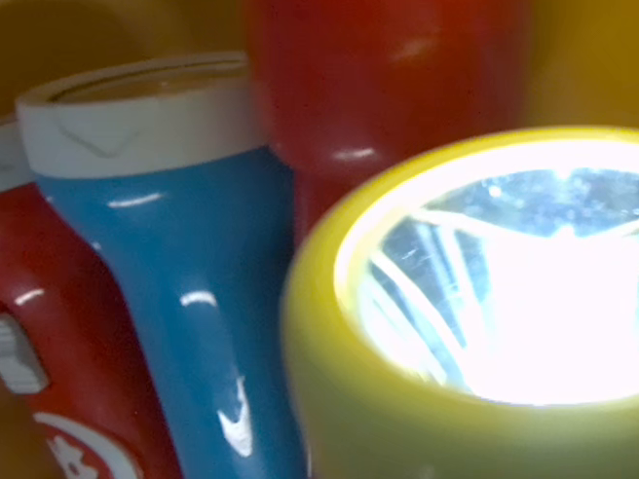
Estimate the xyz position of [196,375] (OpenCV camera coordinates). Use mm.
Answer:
(-21, 25, 150)

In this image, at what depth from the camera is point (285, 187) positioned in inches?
5.22

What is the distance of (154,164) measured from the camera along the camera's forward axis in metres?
0.127

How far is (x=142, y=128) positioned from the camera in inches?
4.90

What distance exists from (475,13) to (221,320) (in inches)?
3.08

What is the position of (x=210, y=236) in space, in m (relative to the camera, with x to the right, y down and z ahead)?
(-0.017, -0.001, 0.134)

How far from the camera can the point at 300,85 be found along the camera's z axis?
103 mm

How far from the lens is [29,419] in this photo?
20.9 centimetres

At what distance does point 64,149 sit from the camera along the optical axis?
0.130 m

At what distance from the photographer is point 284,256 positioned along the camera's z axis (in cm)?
13.8

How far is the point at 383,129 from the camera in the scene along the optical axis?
99 millimetres
